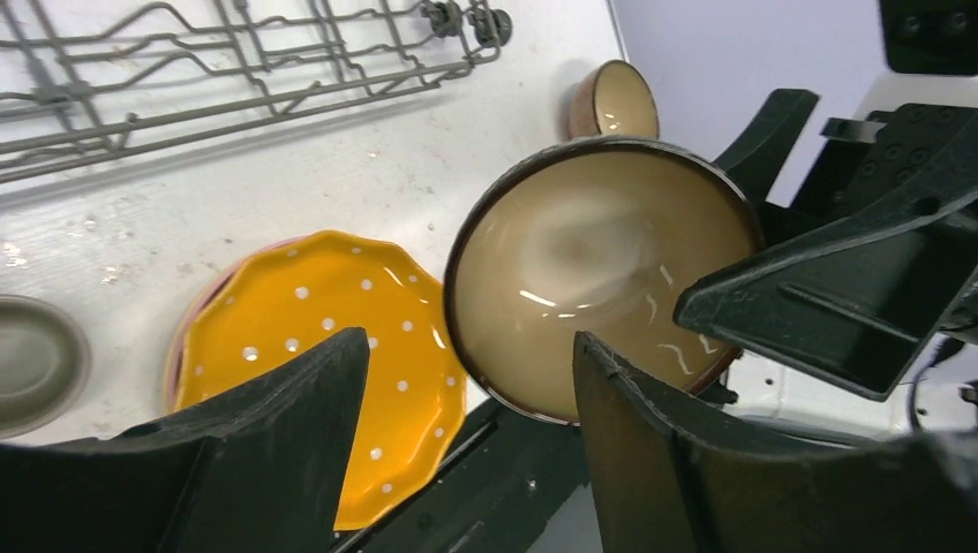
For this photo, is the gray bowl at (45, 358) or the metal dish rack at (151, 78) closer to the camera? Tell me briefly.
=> the gray bowl
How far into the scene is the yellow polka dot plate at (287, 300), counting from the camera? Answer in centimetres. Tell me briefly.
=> The camera is 32.1cm from the yellow polka dot plate at (287, 300).
